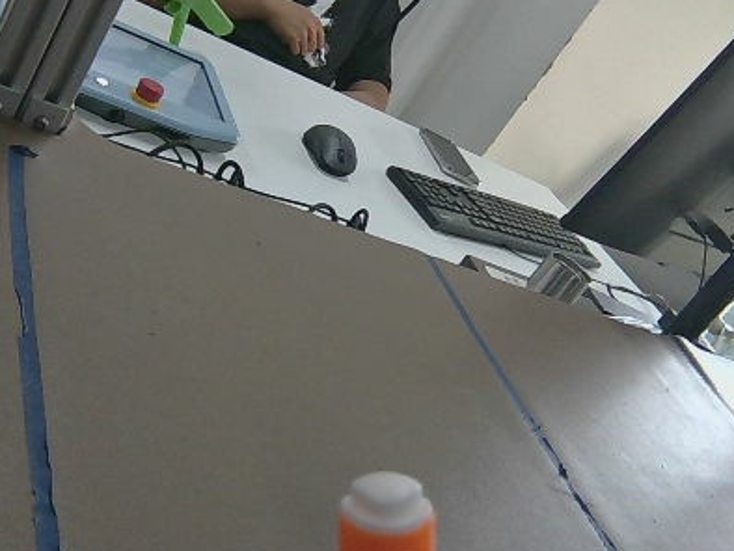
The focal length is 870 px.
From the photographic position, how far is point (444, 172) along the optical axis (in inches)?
58.29

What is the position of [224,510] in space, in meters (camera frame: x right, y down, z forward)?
(-0.069, 0.114, 0.419)

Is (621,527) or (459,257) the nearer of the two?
(621,527)

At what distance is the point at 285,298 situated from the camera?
61.5 cm

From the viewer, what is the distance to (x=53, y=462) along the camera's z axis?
380 mm

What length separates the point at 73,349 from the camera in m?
0.445

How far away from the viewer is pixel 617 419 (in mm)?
787

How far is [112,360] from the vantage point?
456mm

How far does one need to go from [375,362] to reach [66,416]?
0.845ft

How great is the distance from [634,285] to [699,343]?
27.5 cm

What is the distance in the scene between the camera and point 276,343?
0.562 m

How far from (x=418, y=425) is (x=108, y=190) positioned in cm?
26.5

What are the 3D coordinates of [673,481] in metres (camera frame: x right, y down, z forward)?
(0.259, 0.174, 0.752)

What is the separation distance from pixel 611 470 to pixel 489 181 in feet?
3.143

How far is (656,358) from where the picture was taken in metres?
0.995

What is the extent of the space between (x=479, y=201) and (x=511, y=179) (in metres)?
0.347

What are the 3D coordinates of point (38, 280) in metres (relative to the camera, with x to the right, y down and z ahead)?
(-0.182, 0.003, 0.472)

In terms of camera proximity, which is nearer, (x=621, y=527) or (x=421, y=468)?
(x=421, y=468)

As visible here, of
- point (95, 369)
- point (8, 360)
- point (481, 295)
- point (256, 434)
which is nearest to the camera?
point (8, 360)

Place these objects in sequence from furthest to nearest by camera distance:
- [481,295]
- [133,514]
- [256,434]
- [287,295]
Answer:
[481,295], [287,295], [256,434], [133,514]

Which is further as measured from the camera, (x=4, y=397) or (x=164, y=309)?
(x=164, y=309)

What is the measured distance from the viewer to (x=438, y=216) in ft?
4.053

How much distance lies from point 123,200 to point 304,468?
9.31 inches
